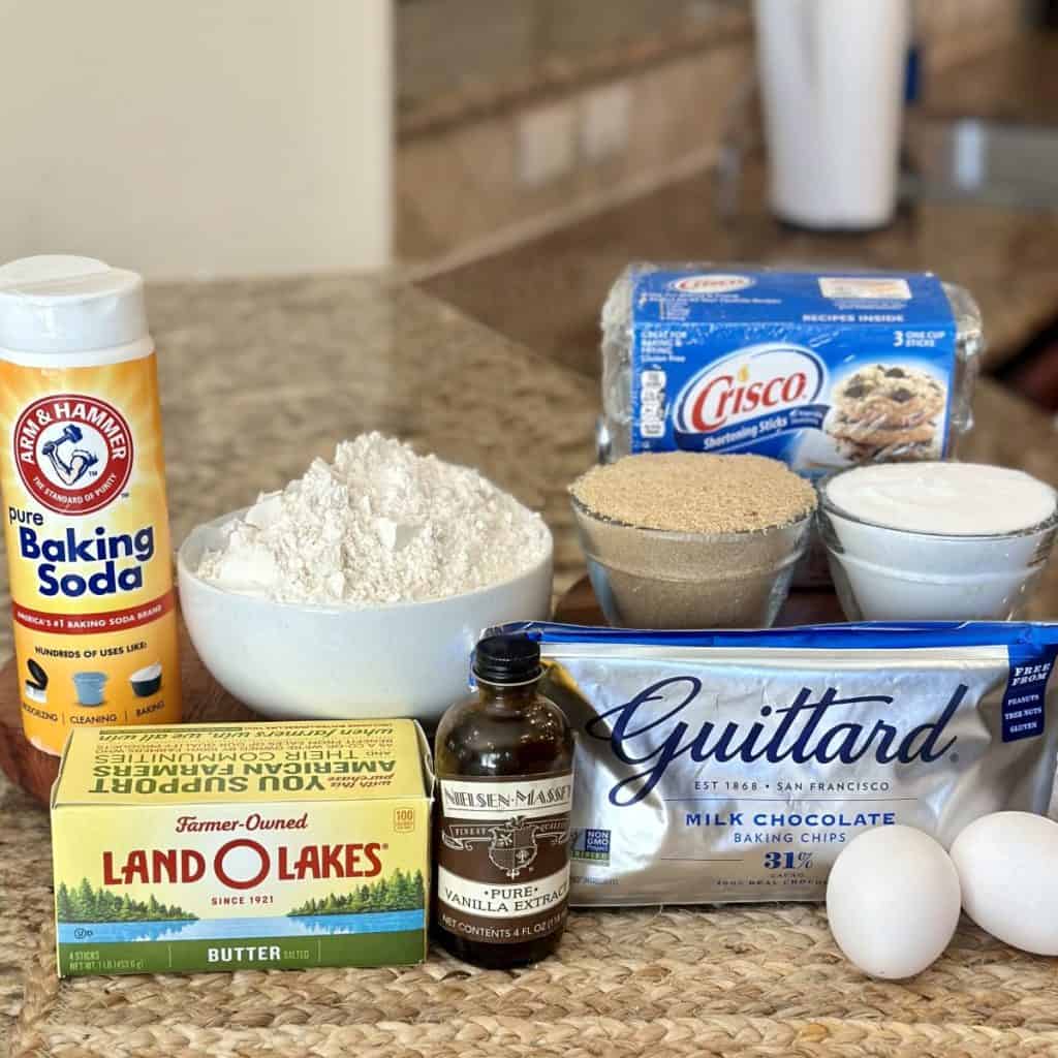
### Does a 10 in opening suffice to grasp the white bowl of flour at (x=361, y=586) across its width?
yes

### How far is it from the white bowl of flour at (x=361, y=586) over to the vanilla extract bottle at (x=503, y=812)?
4.2 in

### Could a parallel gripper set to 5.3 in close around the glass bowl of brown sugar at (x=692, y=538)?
yes

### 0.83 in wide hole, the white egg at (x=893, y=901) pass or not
no

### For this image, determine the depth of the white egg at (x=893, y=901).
30.5 in

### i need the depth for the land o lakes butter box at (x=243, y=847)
30.6 in

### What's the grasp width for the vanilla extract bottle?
1.7 in

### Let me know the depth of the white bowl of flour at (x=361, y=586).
32.8 in

